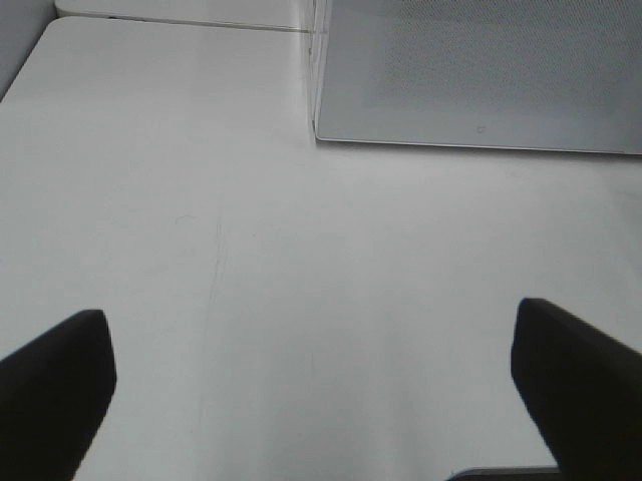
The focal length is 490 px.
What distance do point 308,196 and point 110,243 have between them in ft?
0.62

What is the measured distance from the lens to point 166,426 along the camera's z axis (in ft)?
1.13

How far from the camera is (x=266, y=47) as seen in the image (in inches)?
26.58

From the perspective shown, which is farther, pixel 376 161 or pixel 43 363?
pixel 376 161

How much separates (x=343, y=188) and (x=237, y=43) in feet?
0.98

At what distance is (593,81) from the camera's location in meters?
0.48

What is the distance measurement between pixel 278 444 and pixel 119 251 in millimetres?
217

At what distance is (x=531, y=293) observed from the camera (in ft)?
1.45

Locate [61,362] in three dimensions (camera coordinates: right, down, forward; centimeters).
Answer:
(-5.1, 2.8, 9.8)

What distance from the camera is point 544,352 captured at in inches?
4.26

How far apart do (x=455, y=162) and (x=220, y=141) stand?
260 millimetres

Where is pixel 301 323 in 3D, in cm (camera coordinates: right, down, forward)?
(-1.5, 8.6, 40.6)

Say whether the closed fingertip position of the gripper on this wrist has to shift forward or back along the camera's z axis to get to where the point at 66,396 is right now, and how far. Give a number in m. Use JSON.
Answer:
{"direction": "back", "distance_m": 0.021}

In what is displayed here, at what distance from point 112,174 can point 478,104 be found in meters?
0.38

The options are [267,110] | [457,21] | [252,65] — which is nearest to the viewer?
[457,21]

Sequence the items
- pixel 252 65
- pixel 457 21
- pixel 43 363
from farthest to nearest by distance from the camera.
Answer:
pixel 252 65
pixel 457 21
pixel 43 363

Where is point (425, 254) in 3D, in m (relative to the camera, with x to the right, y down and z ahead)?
(0.100, 0.033, 0.462)

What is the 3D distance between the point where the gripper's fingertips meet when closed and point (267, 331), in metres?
0.29

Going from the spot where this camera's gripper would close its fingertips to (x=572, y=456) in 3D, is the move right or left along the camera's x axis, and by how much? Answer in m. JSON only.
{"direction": "right", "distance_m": 0.051}

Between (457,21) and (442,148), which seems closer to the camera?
(457,21)

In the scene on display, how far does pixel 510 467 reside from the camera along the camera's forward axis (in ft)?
1.14

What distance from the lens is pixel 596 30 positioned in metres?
0.44

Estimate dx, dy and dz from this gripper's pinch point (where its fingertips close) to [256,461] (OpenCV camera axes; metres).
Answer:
(-0.042, 0.131, 0.214)

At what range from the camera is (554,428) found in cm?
10.6

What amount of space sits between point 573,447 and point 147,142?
0.51m

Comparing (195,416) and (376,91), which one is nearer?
(195,416)

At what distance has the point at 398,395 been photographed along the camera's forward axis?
37.3 cm
